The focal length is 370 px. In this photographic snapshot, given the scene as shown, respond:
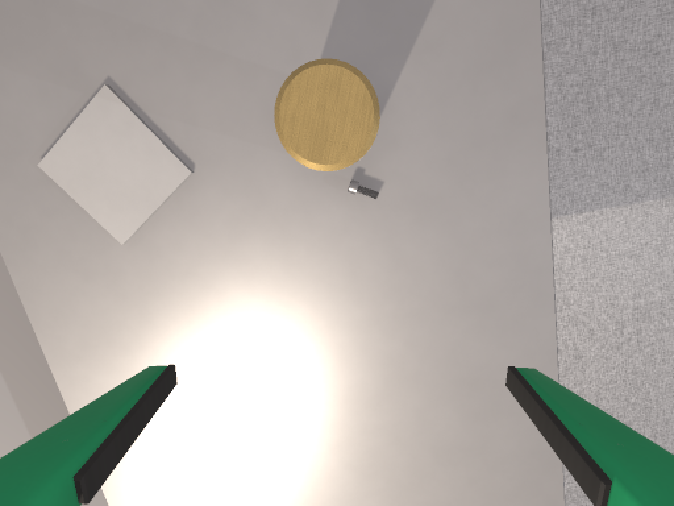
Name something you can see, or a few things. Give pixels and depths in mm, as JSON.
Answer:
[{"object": "can", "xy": [327, 115], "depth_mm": 223}, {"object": "bolt", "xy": [361, 190], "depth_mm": 346}, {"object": "tile", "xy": [115, 165], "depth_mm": 351}]

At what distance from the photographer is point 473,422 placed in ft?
1.360

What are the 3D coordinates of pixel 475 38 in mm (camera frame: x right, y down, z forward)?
(121, -186, 318)

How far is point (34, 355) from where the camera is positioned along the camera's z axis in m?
0.535

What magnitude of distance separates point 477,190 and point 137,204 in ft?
1.086

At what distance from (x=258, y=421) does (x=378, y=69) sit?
0.394 metres

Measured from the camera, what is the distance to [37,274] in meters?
0.389

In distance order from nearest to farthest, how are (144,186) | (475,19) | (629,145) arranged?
1. (475,19)
2. (144,186)
3. (629,145)

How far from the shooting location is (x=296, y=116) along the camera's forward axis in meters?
0.224

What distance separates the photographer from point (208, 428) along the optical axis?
43.0 centimetres

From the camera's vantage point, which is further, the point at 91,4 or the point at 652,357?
the point at 652,357

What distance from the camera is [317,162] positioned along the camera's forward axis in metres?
0.230

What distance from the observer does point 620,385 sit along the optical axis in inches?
50.06

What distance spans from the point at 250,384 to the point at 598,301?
4.054 feet

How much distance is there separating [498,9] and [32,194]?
47.1 cm

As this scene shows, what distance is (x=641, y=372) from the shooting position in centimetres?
125.6

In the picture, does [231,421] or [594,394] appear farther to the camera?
[594,394]

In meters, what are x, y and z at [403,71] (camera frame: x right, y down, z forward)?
(0.059, -0.162, 0.327)
